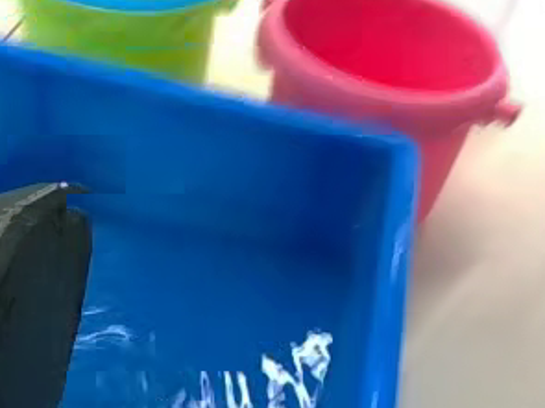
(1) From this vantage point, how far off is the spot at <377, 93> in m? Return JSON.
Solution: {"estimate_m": 0.273}
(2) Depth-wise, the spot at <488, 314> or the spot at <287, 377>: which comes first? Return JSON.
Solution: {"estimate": "spot at <287, 377>"}
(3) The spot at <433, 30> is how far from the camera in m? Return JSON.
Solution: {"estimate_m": 0.337}
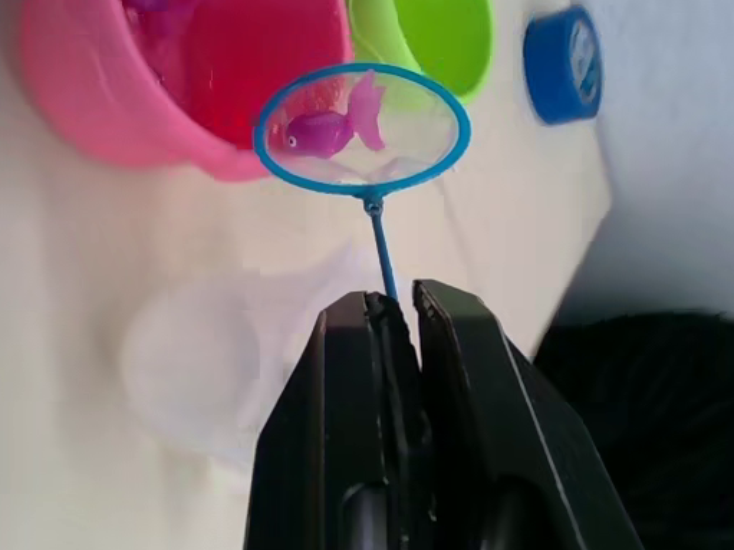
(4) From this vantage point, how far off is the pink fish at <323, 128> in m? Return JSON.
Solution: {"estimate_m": 0.193}
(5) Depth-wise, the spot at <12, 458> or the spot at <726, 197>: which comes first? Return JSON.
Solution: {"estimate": "spot at <12, 458>"}
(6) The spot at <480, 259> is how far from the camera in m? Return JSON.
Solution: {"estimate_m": 0.501}
